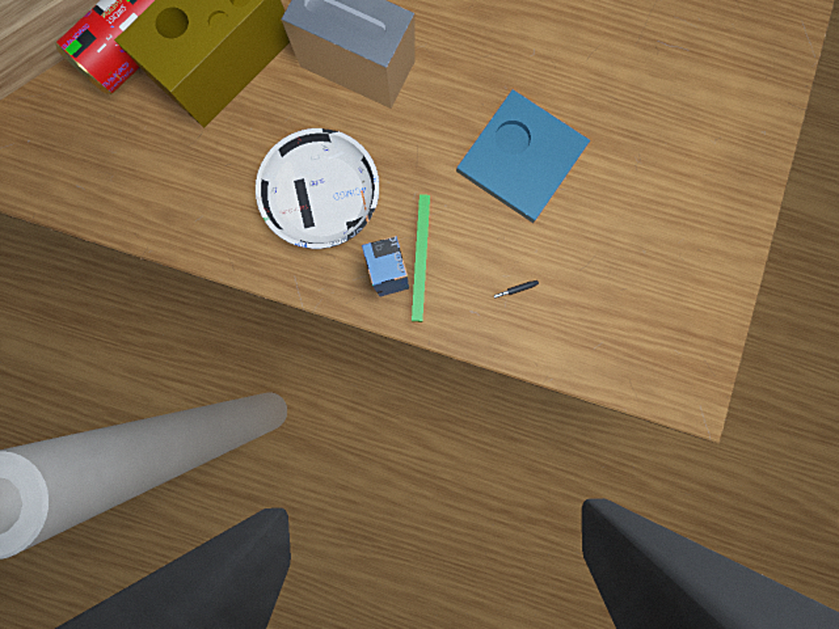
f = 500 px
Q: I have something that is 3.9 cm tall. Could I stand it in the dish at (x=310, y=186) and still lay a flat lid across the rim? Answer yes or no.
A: No.
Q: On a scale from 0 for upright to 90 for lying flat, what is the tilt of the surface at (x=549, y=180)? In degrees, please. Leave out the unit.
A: 90
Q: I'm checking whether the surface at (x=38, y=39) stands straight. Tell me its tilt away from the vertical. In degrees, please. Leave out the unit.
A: 0
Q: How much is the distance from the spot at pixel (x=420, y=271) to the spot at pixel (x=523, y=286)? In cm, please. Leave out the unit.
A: 9.5
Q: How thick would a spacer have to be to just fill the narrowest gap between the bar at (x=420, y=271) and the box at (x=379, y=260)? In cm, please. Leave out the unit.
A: 0.4
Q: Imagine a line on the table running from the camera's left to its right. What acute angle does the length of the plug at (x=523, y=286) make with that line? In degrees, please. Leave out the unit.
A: 18
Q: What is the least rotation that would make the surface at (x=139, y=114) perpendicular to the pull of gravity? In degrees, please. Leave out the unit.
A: 0
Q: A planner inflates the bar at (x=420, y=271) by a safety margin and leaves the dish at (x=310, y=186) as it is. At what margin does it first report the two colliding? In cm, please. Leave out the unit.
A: 3.7
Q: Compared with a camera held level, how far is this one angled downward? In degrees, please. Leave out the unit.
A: 85
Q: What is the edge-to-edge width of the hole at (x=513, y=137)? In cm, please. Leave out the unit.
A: 3.3
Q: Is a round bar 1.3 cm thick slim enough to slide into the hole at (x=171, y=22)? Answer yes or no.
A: Yes.
